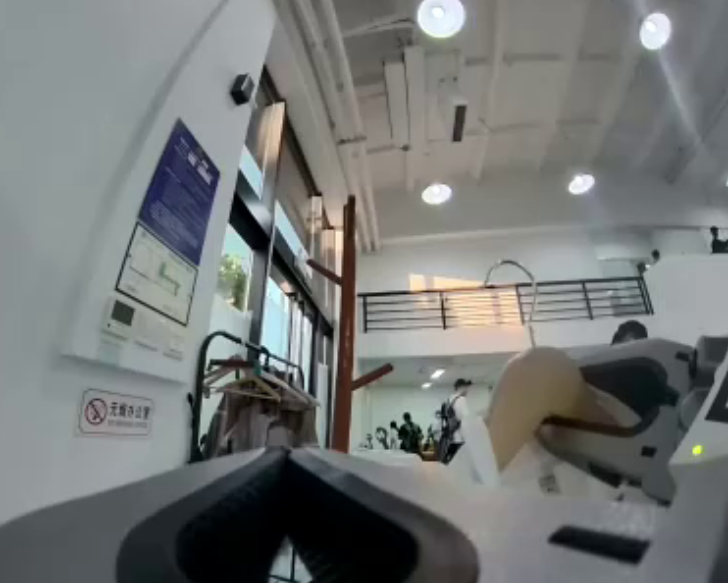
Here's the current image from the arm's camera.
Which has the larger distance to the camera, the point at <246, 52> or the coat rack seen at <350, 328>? The more distant is the point at <246, 52>.
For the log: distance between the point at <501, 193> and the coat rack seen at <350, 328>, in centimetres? roughly 671.1 centimetres
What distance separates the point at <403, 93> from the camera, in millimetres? 3778 millimetres from the camera.
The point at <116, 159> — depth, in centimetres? That's 58.1 centimetres.
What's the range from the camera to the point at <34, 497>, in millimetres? Approximately 274 millimetres.
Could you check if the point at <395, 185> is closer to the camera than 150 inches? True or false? false
